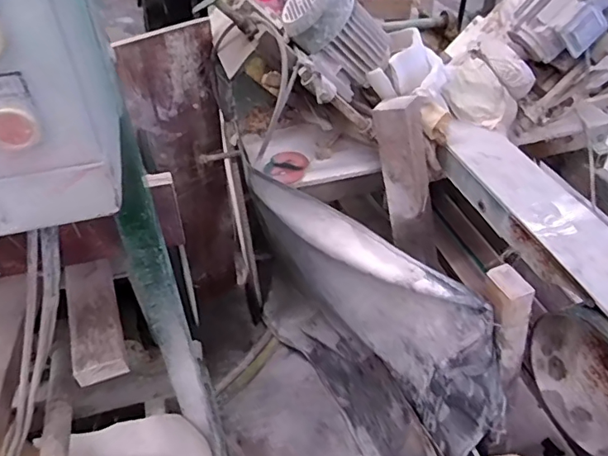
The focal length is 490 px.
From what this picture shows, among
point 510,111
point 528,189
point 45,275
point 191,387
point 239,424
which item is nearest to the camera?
point 45,275

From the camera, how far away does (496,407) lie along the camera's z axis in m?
0.917

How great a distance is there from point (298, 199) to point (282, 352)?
0.657 meters

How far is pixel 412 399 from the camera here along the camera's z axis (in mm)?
1219

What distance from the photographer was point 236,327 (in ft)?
5.327

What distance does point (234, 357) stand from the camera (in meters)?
1.530

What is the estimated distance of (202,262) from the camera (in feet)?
5.296

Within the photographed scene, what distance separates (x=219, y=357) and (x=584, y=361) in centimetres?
100.0

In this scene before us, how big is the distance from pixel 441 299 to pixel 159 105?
0.772m

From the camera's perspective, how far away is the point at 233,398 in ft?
4.694

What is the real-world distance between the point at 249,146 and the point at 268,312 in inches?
24.53

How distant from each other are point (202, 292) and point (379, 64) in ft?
3.123

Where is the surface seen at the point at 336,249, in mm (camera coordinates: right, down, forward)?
(71, 45, 1057)

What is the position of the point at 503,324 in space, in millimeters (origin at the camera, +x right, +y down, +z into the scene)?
(348, 168, 845)

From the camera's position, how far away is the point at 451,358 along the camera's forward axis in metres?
0.990

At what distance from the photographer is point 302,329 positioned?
5.071 ft

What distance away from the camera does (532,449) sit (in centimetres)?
132.0

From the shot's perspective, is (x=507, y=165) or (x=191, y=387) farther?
(x=507, y=165)

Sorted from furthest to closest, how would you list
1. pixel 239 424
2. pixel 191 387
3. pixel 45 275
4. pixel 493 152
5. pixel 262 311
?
pixel 262 311
pixel 239 424
pixel 493 152
pixel 191 387
pixel 45 275

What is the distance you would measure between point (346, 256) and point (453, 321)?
254 millimetres

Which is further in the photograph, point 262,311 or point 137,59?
point 262,311

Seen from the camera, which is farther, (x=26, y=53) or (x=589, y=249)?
(x=589, y=249)

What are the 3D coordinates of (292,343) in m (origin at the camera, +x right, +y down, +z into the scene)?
(-0.037, 0.362, 1.549)
